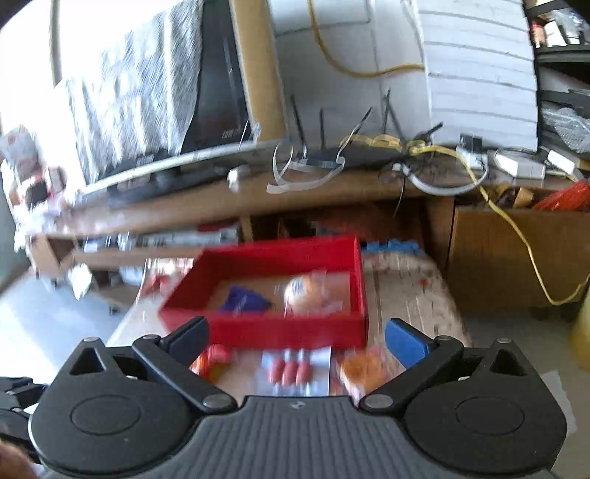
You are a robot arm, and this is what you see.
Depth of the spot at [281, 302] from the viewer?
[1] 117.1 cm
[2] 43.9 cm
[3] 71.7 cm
2

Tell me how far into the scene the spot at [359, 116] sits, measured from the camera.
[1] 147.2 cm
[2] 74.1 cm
2

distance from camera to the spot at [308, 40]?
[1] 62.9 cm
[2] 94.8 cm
1

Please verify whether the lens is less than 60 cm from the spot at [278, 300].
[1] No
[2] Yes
2

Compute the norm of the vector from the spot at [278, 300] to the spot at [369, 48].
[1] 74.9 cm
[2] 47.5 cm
1

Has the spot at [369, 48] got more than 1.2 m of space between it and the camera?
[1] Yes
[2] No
2

